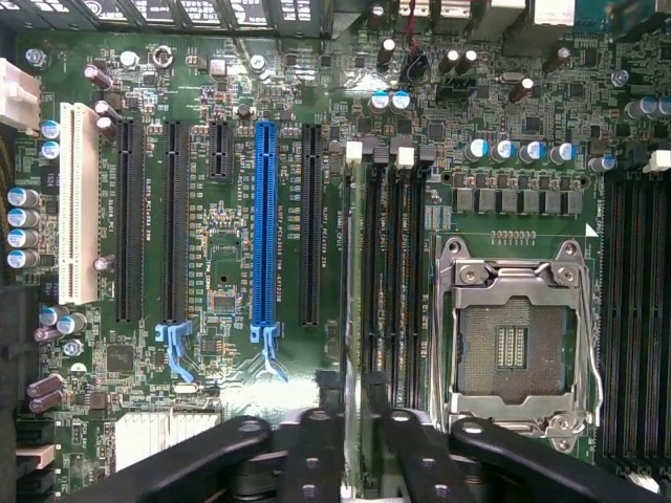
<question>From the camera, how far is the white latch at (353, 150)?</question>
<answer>The white latch at (353, 150) sits 0.174 meters from the camera.</answer>
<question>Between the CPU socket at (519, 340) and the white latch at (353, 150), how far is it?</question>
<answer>The CPU socket at (519, 340) lies at a distance from the white latch at (353, 150) of about 0.117 meters.</answer>
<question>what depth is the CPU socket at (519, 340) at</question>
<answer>The CPU socket at (519, 340) lies at roughly 0.194 meters from the camera.</answer>
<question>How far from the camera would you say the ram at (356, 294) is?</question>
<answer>The camera is separated from the ram at (356, 294) by 0.189 meters.</answer>
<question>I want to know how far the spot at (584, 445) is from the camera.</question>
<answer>The spot at (584, 445) has a depth from the camera of 0.198 meters.</answer>
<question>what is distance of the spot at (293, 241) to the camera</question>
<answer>The distance between the lens and the spot at (293, 241) is 0.192 meters.</answer>
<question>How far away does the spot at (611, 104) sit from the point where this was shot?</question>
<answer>The scene depth at the spot at (611, 104) is 0.196 meters.</answer>
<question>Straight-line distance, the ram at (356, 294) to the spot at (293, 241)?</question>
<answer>The distance from the ram at (356, 294) to the spot at (293, 241) is 0.038 meters.</answer>
